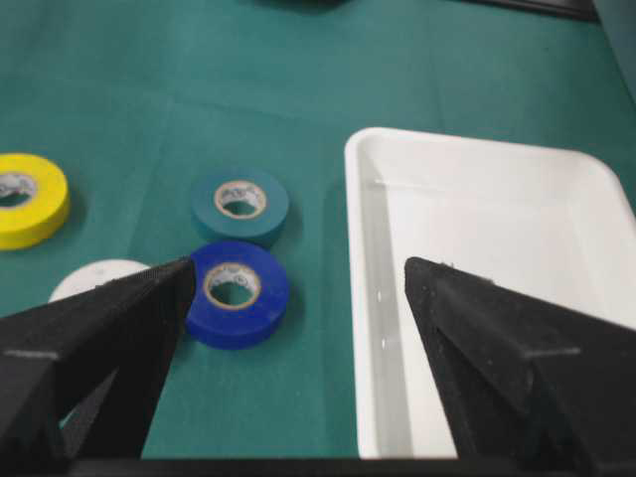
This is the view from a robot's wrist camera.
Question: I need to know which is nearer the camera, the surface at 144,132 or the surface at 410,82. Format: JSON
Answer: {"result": "surface at 144,132"}

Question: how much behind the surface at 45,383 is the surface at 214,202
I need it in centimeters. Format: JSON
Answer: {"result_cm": 37.0}

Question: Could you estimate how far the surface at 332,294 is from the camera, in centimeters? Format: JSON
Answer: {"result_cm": 43.8}

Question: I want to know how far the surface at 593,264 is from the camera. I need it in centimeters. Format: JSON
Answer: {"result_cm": 49.3}

